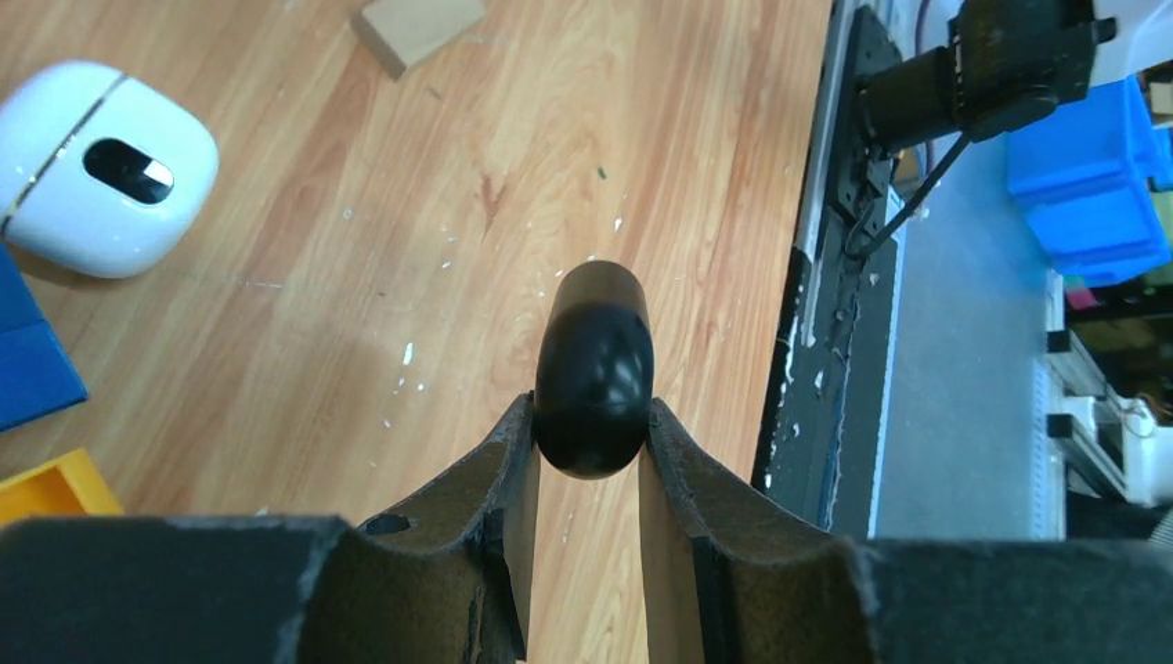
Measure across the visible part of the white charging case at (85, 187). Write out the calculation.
Real size ≈ 5.2 cm
Endpoints: (50, 258), (138, 82)
Size in pixels = √((138 − 50)² + (258 − 82)²) = 197 px
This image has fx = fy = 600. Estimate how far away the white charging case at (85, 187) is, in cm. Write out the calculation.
Distance from the camera = focal length × real size / size in pixels = 600 × 5.2 / 197 = 15.8 cm
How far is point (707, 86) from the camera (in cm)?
35.5
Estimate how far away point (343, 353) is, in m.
0.208
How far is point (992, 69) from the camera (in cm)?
37.0
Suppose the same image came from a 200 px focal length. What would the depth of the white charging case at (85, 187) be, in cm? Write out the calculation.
Distance from the camera = focal length × real size / size in pixels = 200 × 5.2 / 197 = 5.3 cm
